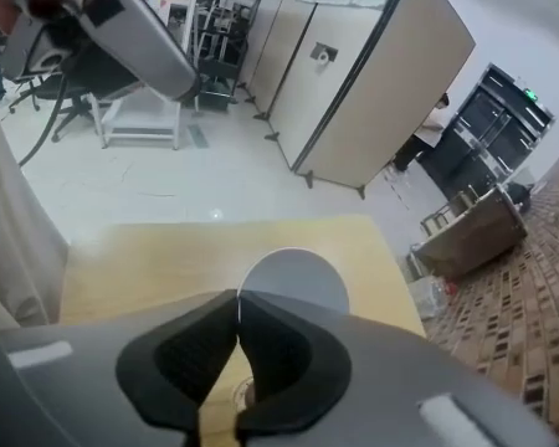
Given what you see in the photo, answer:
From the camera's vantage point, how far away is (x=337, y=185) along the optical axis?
1924 millimetres

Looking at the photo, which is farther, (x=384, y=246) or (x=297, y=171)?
(x=297, y=171)

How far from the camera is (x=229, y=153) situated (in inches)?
58.53

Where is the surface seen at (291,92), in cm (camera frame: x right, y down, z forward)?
(16.3, -125.6, 157.6)

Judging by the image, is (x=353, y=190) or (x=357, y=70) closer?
(x=357, y=70)

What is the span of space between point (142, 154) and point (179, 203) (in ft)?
1.770

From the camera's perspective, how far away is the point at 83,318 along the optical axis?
0.436 feet

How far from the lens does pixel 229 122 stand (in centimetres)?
174.8

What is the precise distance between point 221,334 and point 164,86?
0.138m

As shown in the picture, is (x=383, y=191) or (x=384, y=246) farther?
(x=383, y=191)

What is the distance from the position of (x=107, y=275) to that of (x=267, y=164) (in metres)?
1.576

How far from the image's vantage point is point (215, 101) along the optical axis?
5.576ft

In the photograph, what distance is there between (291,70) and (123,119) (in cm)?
162.4

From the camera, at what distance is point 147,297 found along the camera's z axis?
0.602 feet

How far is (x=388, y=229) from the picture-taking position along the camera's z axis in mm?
1936

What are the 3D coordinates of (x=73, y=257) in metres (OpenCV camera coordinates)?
(-0.254, 0.055, 0.151)

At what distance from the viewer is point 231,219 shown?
46.17 inches

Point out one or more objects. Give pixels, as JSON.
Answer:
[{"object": "held cup", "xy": [303, 277]}]
